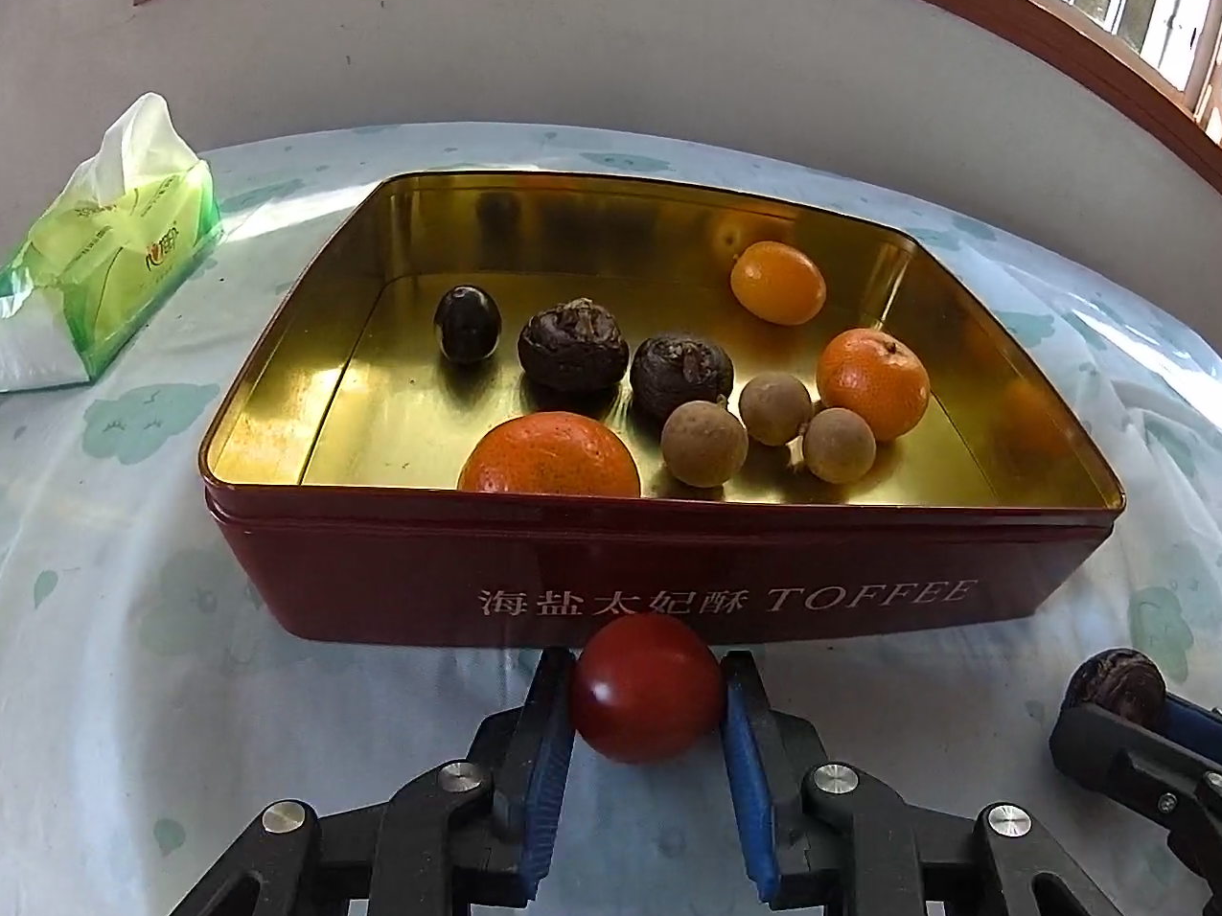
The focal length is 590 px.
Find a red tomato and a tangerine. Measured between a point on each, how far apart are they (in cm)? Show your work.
Red tomato: at (650, 691), depth ≈ 10.4 cm
Tangerine: at (538, 453), depth ≈ 11.9 cm
Gap across the image ≈ 5.0 cm
Depth gap = 11.9 − 10.4 = 1.5 cm
Total distance = √(gap across the image² + depth gap²) = √(5.0² + 1.5²) = 5.2 cm
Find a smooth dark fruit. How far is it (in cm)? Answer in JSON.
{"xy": [469, 323], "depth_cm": 18.3}
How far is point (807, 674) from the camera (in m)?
0.139
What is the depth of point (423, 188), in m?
0.199
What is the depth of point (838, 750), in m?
0.126
